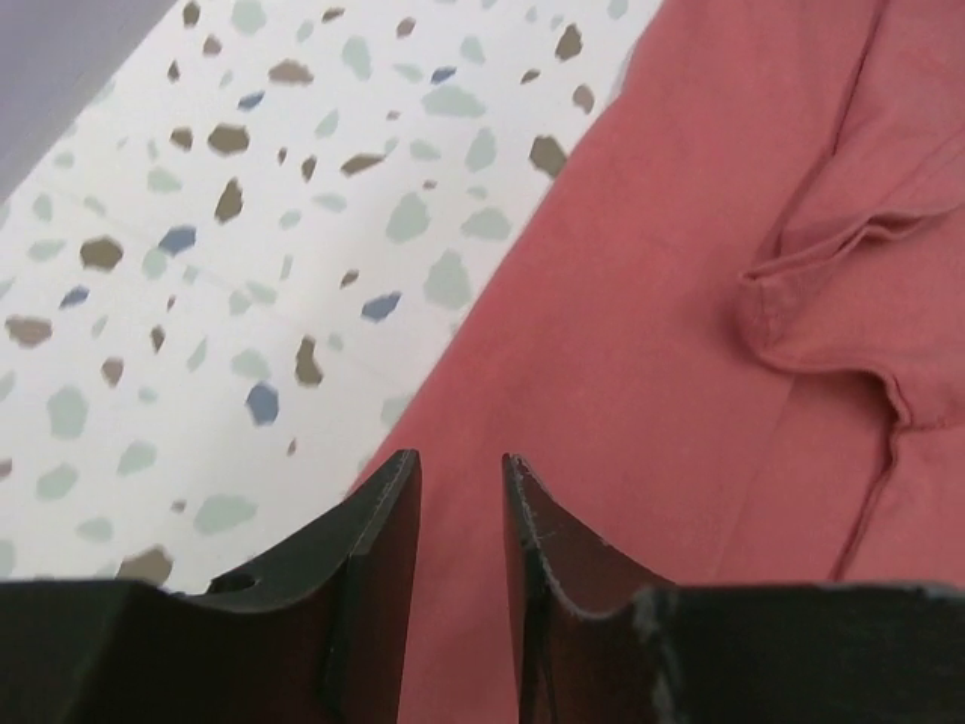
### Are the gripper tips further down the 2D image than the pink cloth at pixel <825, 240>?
Yes.

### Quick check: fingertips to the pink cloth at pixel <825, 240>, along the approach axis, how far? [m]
Roughly 0.078 m.

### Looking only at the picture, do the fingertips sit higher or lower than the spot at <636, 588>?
In the picture, the fingertips appear higher than the spot at <636, 588>.

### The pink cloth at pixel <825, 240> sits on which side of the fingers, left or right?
The pink cloth at pixel <825, 240>? right.

